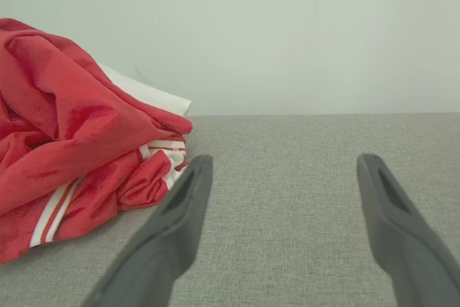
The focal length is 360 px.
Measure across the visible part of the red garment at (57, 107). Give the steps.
Physical size ~ 16.9 cm
Edge pixels: (41, 32), (84, 233)
Size in pixels = sqrt((84 - 41)**2 + (233 - 32)**2) = 206 px
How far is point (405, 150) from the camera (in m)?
0.36
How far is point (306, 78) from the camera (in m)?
0.61
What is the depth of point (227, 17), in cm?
57.8
